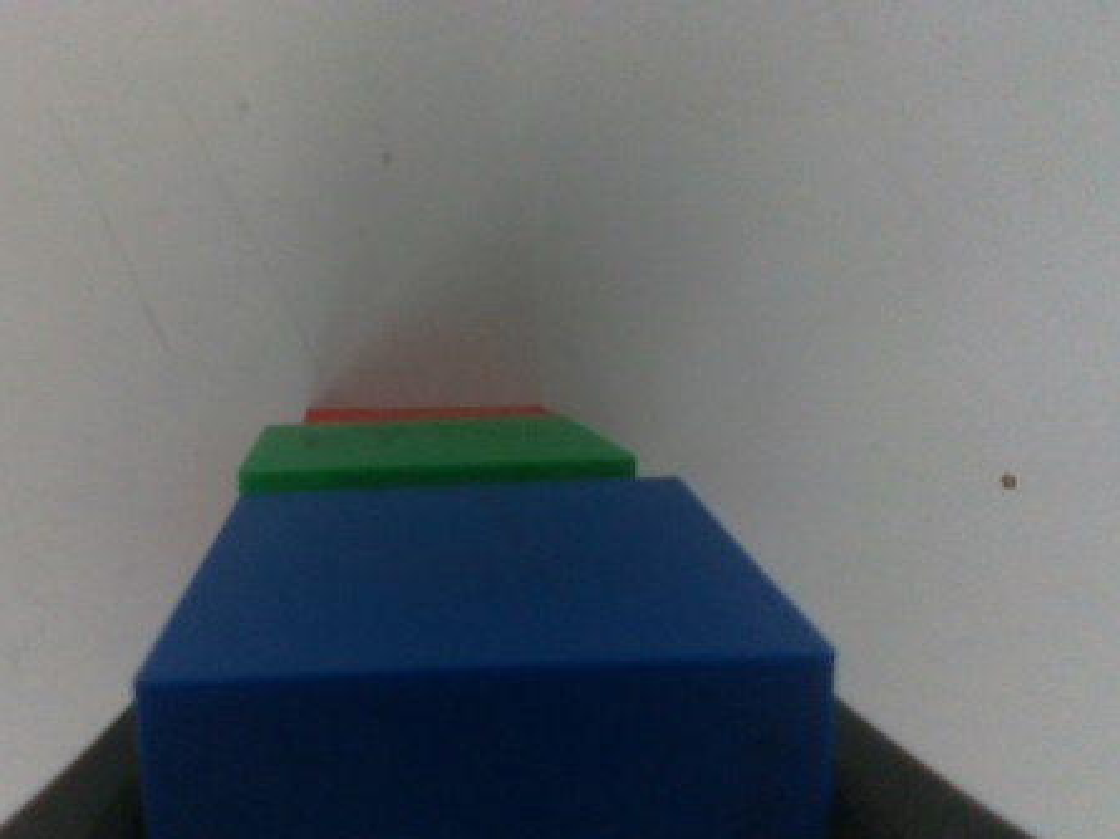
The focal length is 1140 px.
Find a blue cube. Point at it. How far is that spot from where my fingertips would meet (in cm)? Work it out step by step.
Where the fingertips would meet: at (476, 749), depth ≈ 11.9 cm
Blue cube: at (485, 679), depth ≈ 8.9 cm
Ahead = object depth - fingertip depth = 8.9 - 11.9 = -3.0 cm
Right of the fingertips ≈ 0.0 cm
Down from the fingertips ≈ -1.3 cm
Distance = √(ahead² + right² + down²) = √((-3.0)² + 0.0² + (-1.3)²) = 3.3 cm
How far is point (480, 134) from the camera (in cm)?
23.0
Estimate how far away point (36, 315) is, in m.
0.228
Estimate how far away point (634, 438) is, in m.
0.241
